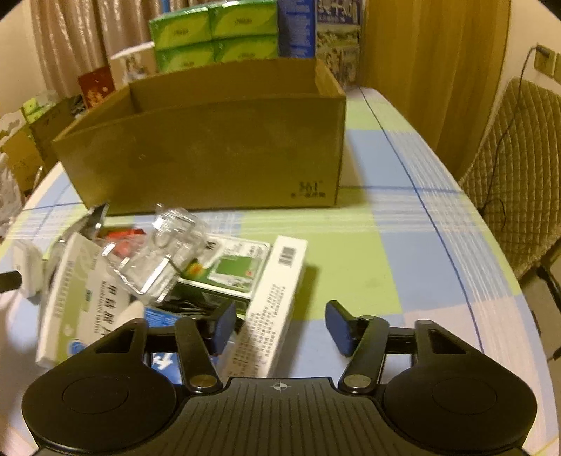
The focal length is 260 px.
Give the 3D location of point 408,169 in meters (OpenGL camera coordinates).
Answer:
(0.193, 0.108, -0.349)

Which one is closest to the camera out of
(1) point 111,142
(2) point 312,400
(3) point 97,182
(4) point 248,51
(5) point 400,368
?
(2) point 312,400

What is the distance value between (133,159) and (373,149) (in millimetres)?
343

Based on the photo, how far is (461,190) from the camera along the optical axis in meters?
0.319

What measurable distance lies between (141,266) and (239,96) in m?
0.329

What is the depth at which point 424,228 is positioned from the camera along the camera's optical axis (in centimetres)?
27.2

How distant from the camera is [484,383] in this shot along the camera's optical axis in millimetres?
45

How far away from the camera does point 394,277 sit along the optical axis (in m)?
0.232

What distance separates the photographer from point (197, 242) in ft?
0.669

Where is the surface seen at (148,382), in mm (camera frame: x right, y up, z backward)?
(-32, -35, -52)

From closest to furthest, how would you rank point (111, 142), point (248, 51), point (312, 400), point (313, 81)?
1. point (312, 400)
2. point (111, 142)
3. point (313, 81)
4. point (248, 51)

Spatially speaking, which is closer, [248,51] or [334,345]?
[334,345]

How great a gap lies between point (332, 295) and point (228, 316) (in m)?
0.130

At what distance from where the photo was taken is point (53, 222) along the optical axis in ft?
1.023

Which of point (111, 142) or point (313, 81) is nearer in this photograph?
point (111, 142)

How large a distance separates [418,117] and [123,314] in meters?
0.868

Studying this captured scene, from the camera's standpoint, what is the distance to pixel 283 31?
1.377 ft

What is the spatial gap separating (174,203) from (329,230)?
18.2 centimetres

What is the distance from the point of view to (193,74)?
13.80 inches

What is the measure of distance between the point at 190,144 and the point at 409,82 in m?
0.687

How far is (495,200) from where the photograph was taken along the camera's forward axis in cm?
58.2

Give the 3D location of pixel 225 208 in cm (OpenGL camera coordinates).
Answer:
(-6.4, 3.9, -30.5)
